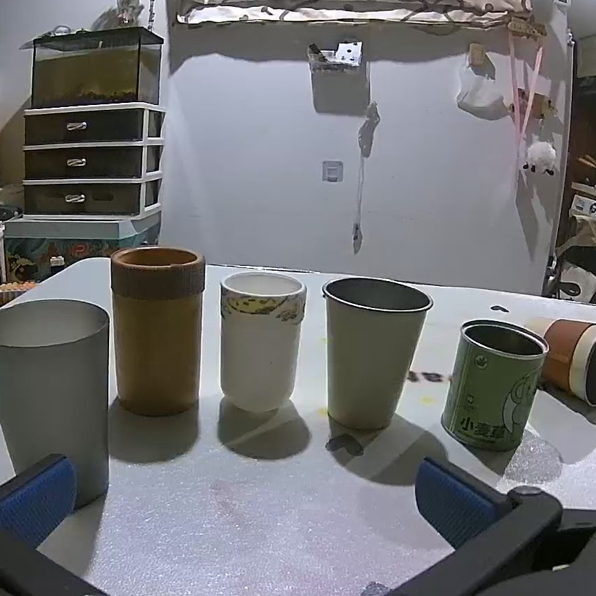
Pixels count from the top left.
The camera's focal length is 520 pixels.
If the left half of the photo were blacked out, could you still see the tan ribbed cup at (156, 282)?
no
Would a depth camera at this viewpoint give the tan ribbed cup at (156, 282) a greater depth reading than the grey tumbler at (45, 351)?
yes
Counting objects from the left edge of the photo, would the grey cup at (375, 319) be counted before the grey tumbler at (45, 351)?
no
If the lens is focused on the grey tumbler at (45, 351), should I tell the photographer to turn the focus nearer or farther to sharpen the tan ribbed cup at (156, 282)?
farther
